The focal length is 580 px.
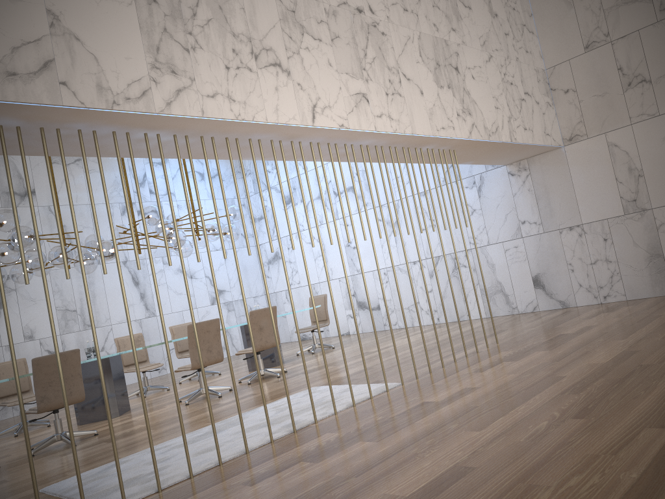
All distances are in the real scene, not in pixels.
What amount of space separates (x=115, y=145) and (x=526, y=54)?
22.2 feet

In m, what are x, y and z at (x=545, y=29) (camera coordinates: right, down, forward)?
(3.34, -3.44, 9.02)

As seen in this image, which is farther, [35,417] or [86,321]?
[86,321]

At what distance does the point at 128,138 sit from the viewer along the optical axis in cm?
409

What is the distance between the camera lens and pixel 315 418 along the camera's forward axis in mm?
4793

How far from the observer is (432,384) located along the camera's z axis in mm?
5384

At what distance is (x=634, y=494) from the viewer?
2.36 meters

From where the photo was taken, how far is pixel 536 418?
366 cm

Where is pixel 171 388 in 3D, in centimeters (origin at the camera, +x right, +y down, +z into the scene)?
(-266, 229, 951)

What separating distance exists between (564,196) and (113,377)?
7155 mm

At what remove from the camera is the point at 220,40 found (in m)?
4.50

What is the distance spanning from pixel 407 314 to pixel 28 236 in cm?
693

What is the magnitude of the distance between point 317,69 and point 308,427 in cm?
314

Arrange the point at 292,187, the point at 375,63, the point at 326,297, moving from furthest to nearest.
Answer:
the point at 292,187
the point at 326,297
the point at 375,63

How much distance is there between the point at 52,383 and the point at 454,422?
436cm

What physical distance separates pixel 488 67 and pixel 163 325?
5.74 meters

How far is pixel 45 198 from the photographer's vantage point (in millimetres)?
11169

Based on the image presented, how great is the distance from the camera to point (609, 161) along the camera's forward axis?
8.55 m

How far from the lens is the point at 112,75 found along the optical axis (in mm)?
3795

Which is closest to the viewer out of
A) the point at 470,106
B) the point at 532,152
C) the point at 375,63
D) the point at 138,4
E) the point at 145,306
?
the point at 138,4

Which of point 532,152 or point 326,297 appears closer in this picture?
point 532,152

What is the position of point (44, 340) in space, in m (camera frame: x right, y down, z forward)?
(-5.33, 1.69, 10.66)

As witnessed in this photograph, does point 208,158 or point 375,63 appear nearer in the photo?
point 208,158
